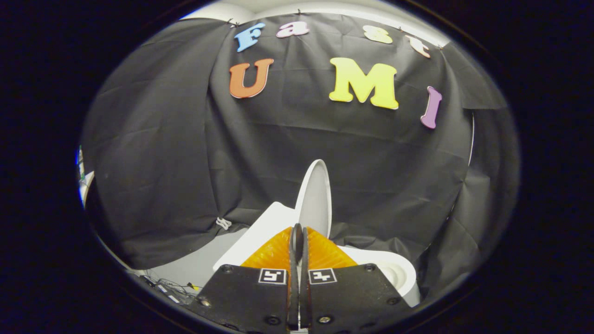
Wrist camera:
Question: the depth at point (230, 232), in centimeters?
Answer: 104.1 centimeters.

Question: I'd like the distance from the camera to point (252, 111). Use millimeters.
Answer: 894 millimeters.

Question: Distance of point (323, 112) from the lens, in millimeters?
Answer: 789 millimeters.

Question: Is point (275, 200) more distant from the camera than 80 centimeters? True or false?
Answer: True.

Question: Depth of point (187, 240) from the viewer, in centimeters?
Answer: 78.0 centimeters.

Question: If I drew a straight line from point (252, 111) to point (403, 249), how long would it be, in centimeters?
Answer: 166.4 centimeters.

